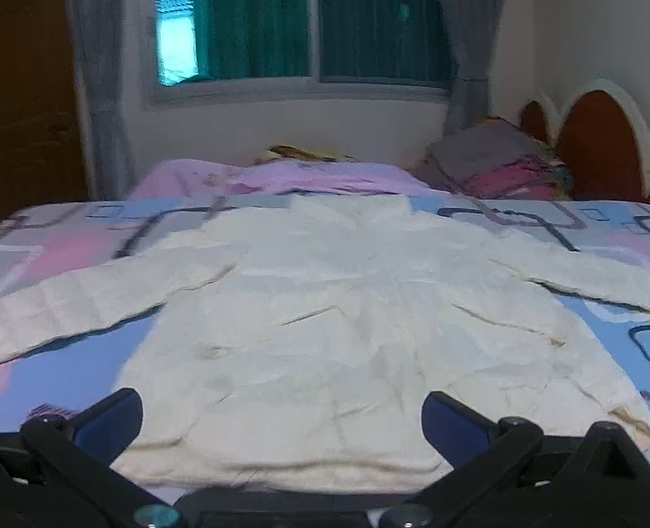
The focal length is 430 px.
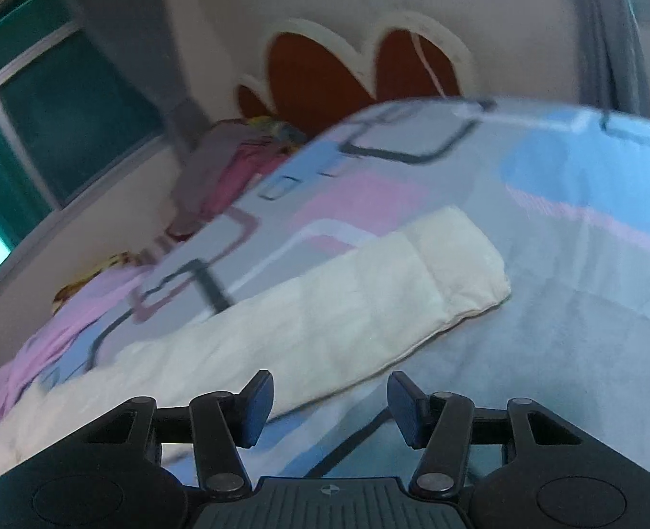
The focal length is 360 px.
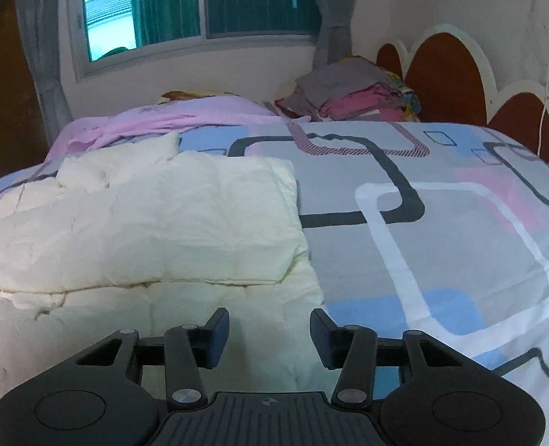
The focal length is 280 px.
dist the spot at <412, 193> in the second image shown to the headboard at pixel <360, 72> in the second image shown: 33 inches.
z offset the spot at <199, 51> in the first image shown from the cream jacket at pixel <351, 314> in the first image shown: 57 inches.
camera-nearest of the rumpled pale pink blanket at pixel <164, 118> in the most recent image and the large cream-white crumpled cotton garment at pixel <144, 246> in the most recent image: The large cream-white crumpled cotton garment.
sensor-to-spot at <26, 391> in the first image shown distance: 14 inches.
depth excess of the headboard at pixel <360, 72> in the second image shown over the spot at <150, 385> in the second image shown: 29 inches.
